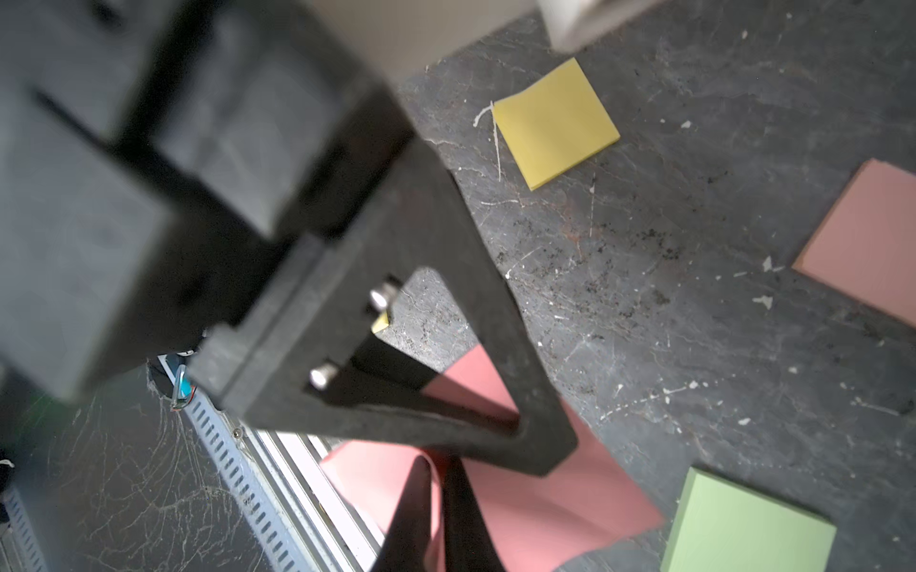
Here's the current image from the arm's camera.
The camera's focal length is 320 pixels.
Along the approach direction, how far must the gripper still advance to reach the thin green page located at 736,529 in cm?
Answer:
6.7
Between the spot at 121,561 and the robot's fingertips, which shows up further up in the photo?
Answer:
the robot's fingertips
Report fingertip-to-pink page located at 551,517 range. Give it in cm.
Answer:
3.4
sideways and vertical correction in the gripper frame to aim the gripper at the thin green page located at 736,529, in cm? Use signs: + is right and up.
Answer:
+20.2, -15.0
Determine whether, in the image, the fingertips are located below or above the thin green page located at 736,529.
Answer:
above
